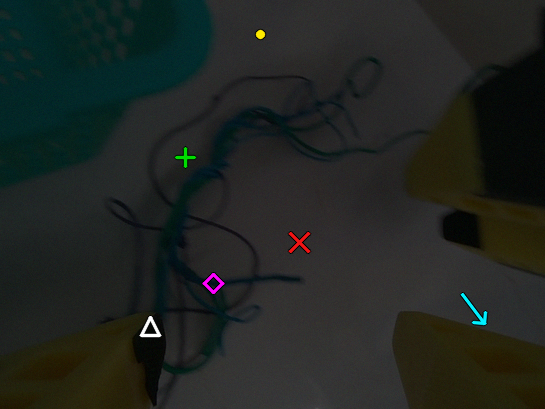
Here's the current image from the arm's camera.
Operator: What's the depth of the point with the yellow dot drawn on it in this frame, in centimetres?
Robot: About 28 centimeters
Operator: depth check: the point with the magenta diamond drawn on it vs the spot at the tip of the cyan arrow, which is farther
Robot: The spot at the tip of the cyan arrow
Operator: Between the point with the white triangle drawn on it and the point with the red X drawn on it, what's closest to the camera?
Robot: The point with the white triangle drawn on it
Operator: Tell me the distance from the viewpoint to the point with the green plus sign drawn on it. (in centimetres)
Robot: About 21 centimeters
